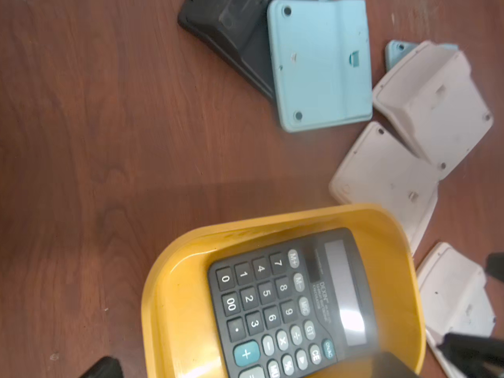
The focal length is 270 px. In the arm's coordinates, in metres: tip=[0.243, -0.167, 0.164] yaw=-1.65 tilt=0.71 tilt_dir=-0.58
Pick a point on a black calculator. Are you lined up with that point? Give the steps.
Black calculator: at (290, 291)
Going straight down, the gripper lands at: (184, 297)
Gap right in the picture ≈ 0.092 m
Gap up in the picture ≈ 0.003 m
Picture right, in the arm's axes = (cos(yaw), sin(yaw)) = (cos(-1.65), sin(-1.65)) = (-0.079, -0.997)
Picture up, in the arm's axes = (-sin(yaw), cos(yaw)) = (0.997, -0.079)
Move = gap right × picture right + gap up × picture up = 0.092 × (-0.079, -0.997) + 0.003 × (0.997, -0.079) = (-0.004, -0.092) m
Target = tip + move = (0.243, -0.167) + (-0.004, -0.092) = (0.239, -0.259) m
Distance to move = √((-0.004)² + (-0.092)²) = 0.092 m
Lined up (within 0.02 m)? 0.092 ≥ 0.02, so no
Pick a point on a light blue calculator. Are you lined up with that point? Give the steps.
Light blue calculator: at (316, 31)
Going straight down, the gripper lands at: (184, 297)
Gap right in the picture ≈ 0.119 m
Gap up in the picture ≈ 0.247 m
Picture right, in the arm's axes = (cos(yaw), sin(yaw)) = (cos(-1.65), sin(-1.65)) = (-0.079, -0.997)
Picture up, in the arm's axes = (-sin(yaw), cos(yaw)) = (0.997, -0.079)
Move = gap right × picture right + gap up × picture up = 0.119 × (-0.079, -0.997) + 0.247 × (0.997, -0.079) = (0.237, -0.138) m
Target = tip + move = (0.243, -0.167) + (0.237, -0.138) = (0.480, -0.305) m
Distance to move = √(0.237² + (-0.138)²) = 0.274 m
Lined up (within 0.02 m)? 0.274 ≥ 0.02, so no
